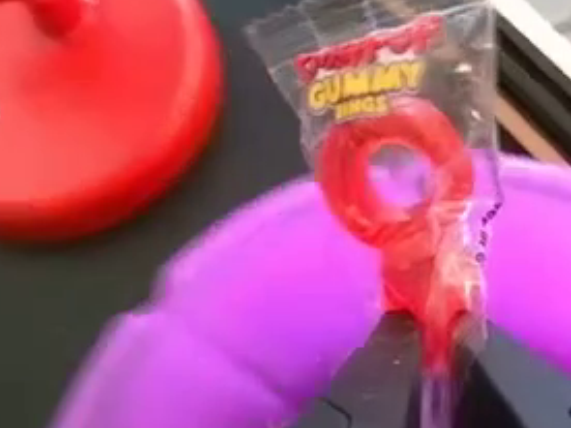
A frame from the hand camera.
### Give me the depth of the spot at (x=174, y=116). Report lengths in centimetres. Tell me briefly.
From where the picture was taken, the spot at (x=174, y=116) is about 29.2 centimetres away.

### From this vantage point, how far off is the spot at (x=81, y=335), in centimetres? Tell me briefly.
The depth of the spot at (x=81, y=335) is 29.2 centimetres.

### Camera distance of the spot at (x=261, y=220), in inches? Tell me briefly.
Looking through the camera, the spot at (x=261, y=220) is about 6.0 inches away.

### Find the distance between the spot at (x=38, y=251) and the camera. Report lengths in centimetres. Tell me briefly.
Relative to the camera, the spot at (x=38, y=251) sits at a depth of 30.9 centimetres.

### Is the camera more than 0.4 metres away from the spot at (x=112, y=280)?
No

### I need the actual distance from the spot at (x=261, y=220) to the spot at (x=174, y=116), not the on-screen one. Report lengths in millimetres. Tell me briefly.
The spot at (x=261, y=220) and the spot at (x=174, y=116) are 151 millimetres apart.

